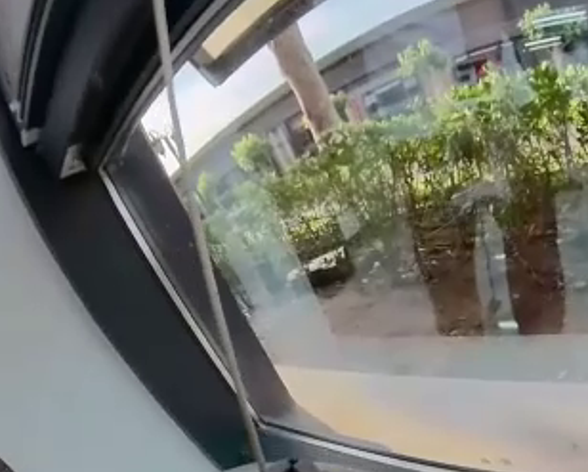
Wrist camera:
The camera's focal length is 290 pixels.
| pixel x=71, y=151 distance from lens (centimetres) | 32.4 |
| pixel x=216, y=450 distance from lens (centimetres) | 44.6 |
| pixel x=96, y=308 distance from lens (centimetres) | 38.4 |
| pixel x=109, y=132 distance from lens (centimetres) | 34.5 |
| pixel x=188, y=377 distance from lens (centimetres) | 44.7 |
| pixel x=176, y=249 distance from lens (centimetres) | 47.9 |
